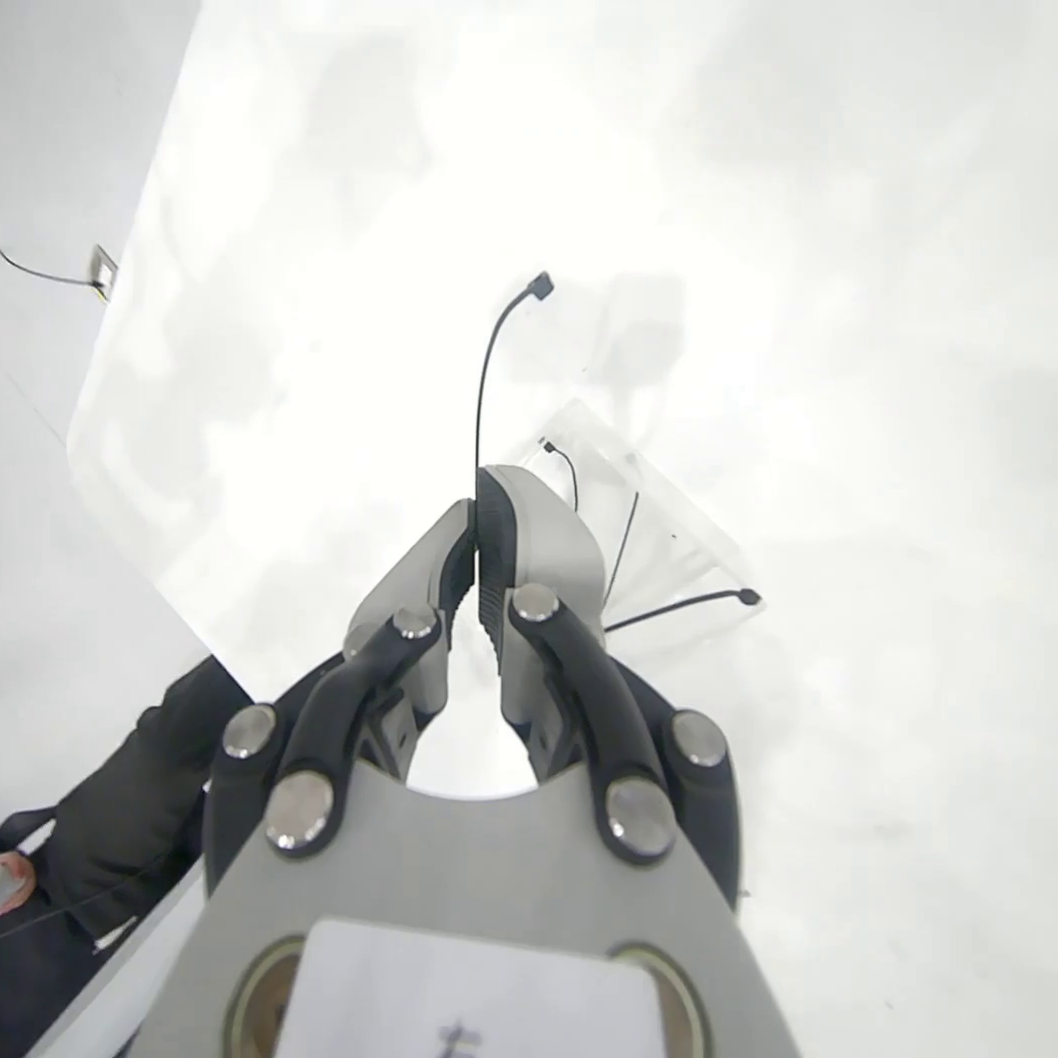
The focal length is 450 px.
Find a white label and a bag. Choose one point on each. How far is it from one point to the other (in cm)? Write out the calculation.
White label: pixel (460, 988), depth ≈ 4.2 cm
Bag: pixel (665, 530), depth ≈ 18.7 cm
Difference across the image ≈ 8.8 cm
Depth difference = 18.7 - 4.2 = 14.5 cm
Distance = sqrt(difference across the image^2 + depth difference^2) = sqrt(8.8^2 + 14.5^2) = 17.0 cm
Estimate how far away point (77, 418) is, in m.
0.31
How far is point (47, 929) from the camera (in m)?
0.63
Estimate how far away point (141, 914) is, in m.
0.73
